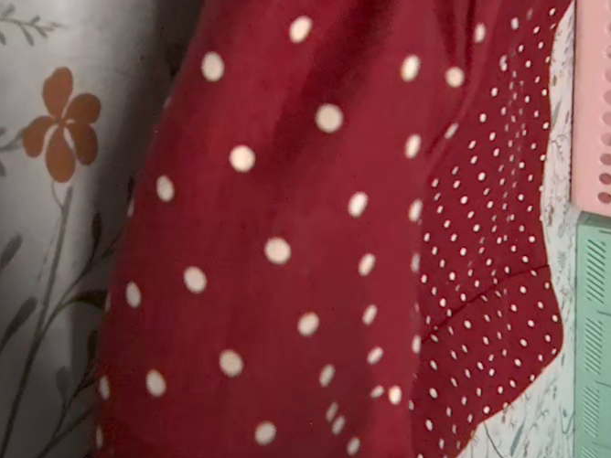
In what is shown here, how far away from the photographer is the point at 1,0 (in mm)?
97

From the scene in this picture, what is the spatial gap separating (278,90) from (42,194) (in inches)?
2.31

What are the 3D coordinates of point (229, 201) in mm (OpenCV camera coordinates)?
(-11, -4, 81)

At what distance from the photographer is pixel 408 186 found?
0.092m

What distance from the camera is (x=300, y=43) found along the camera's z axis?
0.076m

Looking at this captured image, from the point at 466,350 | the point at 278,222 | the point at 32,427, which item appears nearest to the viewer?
the point at 278,222

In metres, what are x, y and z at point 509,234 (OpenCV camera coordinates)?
(0.102, 0.000, 0.341)

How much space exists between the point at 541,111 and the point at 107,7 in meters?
0.275

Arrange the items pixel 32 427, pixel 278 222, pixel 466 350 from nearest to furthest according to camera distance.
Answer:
pixel 278 222
pixel 32 427
pixel 466 350

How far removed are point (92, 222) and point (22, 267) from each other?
17 millimetres

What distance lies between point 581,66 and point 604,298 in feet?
0.715

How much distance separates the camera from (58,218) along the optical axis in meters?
0.116

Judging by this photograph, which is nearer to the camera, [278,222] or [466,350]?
[278,222]

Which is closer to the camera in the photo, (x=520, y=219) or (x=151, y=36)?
(x=151, y=36)

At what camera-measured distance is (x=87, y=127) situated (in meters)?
0.117

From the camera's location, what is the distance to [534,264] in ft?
1.231

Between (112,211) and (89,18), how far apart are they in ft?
0.124

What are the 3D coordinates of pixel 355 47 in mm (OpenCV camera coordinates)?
(6, -22, 78)

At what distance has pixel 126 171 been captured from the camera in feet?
0.420

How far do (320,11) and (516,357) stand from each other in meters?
0.322

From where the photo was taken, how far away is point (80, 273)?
0.404 feet

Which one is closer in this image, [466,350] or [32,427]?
[32,427]

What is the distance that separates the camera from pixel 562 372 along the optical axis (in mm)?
596
